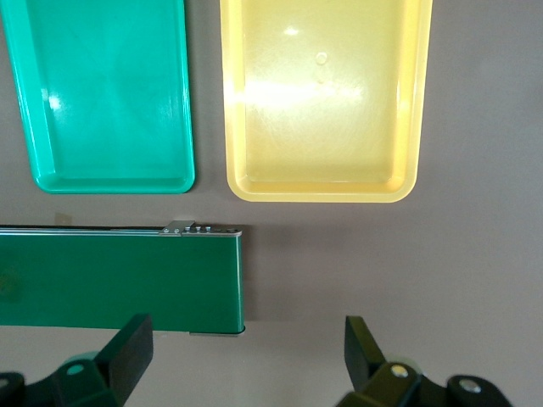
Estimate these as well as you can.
Question: Range to pixel (41,238)? Answer in cm. Reply in plain English.
Answer: Roughly 46.7 cm from the viewpoint.

Question: What's the depth of pixel (356,77) in this frame? Answer in cm. Reply in plain English.
Answer: Looks like 45.0 cm.

Question: Depth to pixel (352,234), please. Answer in cm. Reply in plain English.
Answer: Pixel (352,234) sits about 50.3 cm away.

Question: How far are pixel (352,234) and pixel (436,159) from each other? Answer in cm. Reply in plain English.
Answer: About 16.1 cm, straight-line.

